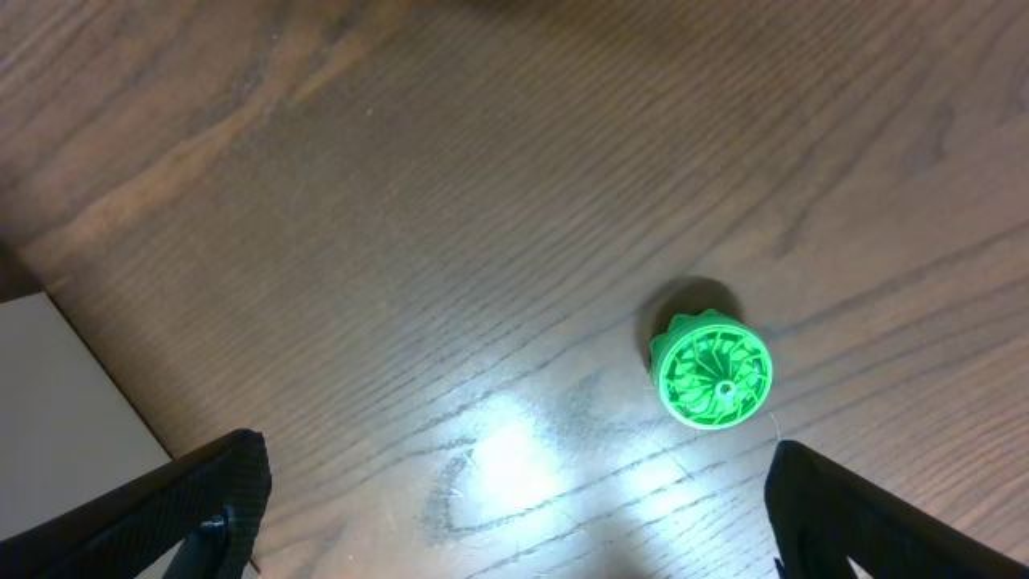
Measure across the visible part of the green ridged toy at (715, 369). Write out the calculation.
Real span ~ 5.3 cm
Opposite edges: (650, 369), (772, 369)
Apparent span = 772 - 650 = 122 px
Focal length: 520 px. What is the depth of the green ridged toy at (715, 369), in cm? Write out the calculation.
Distance = focal length * real span / apparent span = 520 * 5.3 / 122 = 22.6 cm
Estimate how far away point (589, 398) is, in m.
0.260
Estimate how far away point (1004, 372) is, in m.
0.251
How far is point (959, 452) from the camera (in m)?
0.262
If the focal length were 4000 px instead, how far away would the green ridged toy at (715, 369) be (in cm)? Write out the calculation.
Distance = focal length * real span / apparent span = 4000 * 5.3 / 122 = 173.8 cm
